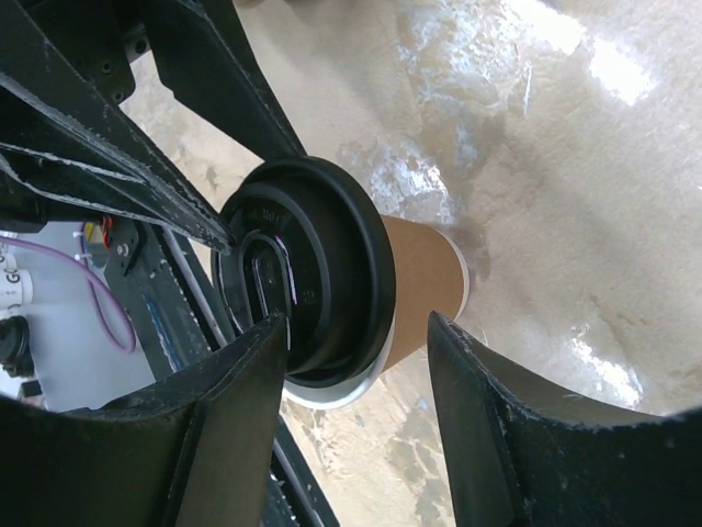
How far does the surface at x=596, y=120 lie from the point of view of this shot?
In camera coordinates, the surface at x=596, y=120 has a depth of 18.4 cm.

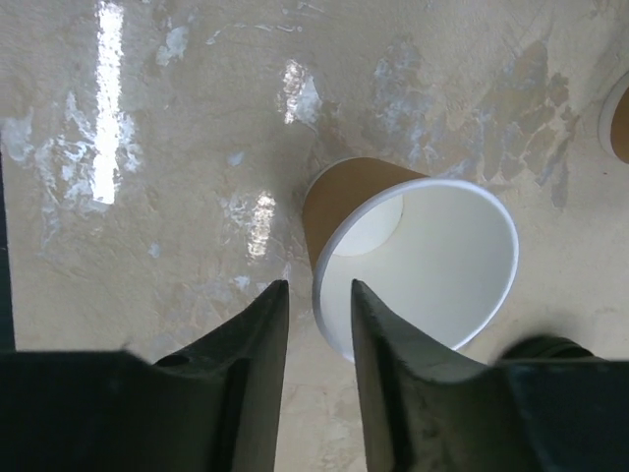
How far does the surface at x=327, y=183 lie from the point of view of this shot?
In camera coordinates, the surface at x=327, y=183 has a depth of 20.0 cm.

